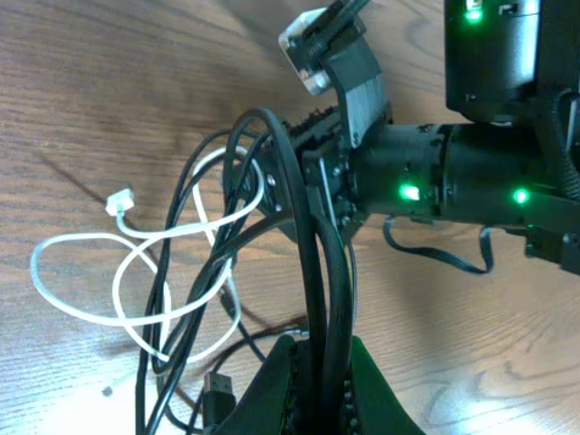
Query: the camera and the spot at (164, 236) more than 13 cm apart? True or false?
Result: true
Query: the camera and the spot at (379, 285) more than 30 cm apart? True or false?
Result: true
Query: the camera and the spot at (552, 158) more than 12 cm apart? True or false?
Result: true
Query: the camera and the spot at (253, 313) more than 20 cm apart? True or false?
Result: true
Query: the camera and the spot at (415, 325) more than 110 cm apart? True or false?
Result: false
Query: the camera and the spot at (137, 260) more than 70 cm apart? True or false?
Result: false
